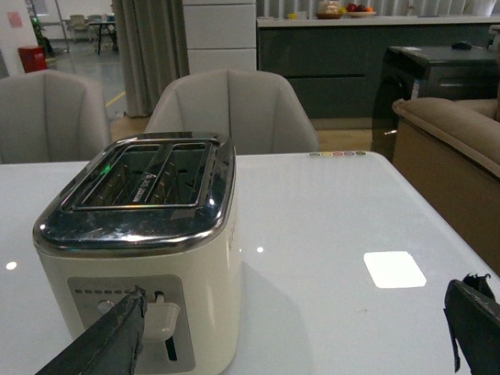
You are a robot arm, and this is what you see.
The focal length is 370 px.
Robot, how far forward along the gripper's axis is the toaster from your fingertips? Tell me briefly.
Roughly 156 mm.

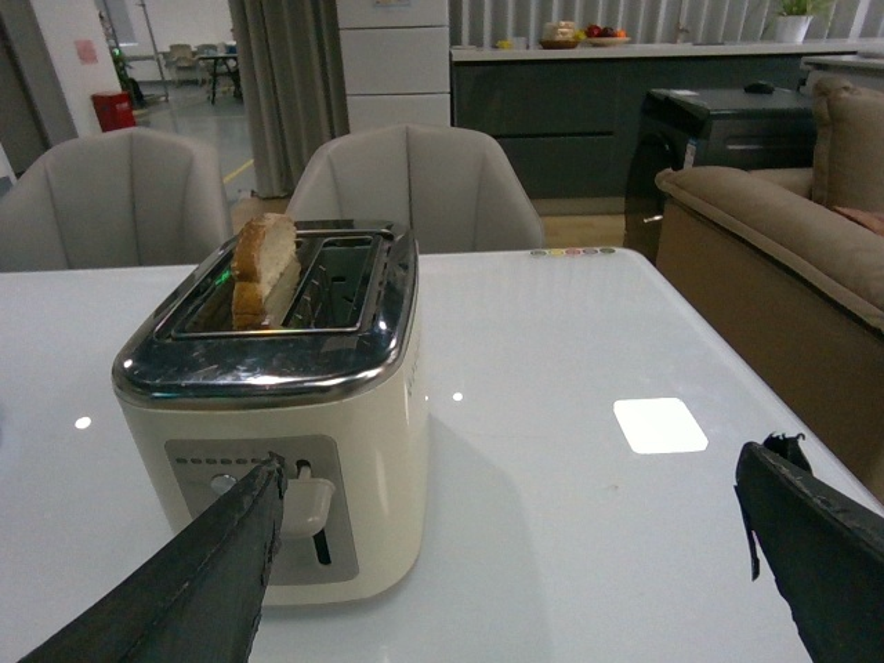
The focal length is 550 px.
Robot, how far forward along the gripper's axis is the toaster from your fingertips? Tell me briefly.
Roughly 130 mm.

